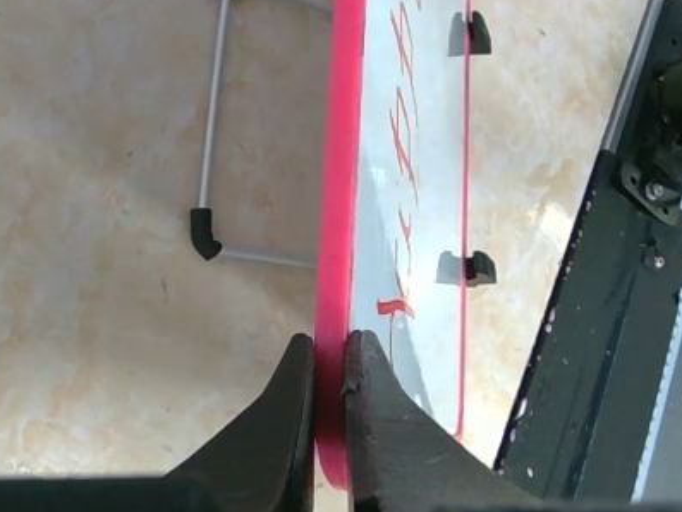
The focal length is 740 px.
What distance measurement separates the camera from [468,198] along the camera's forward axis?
1.528 ft

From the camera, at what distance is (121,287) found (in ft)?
1.122

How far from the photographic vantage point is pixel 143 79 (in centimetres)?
36.1

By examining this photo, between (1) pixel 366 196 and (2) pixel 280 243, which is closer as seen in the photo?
(1) pixel 366 196

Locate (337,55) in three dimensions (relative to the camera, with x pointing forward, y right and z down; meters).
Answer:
(0.152, -0.001, -0.041)

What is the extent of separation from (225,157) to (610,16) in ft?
1.179

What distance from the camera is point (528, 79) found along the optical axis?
0.514 m

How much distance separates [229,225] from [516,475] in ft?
0.777

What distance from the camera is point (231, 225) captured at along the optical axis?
1.236 feet

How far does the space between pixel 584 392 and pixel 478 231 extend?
136 millimetres

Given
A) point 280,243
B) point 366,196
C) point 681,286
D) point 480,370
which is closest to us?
point 366,196

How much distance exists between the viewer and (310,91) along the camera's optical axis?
1.354 ft

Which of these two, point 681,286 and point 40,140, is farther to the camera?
point 681,286

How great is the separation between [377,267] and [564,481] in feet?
1.195

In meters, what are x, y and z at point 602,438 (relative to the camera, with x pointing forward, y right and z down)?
(0.500, 0.175, 0.123)

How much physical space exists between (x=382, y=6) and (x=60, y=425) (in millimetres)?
237

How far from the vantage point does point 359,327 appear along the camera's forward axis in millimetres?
153

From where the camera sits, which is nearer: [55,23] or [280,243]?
[55,23]

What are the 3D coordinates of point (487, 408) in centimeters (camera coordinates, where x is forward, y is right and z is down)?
(45.3, 8.9, 9.3)

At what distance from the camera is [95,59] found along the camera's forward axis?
0.349 metres

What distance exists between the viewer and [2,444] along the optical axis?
306 mm

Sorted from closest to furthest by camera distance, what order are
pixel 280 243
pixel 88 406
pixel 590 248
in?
pixel 88 406, pixel 280 243, pixel 590 248

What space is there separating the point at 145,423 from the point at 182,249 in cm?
8.4
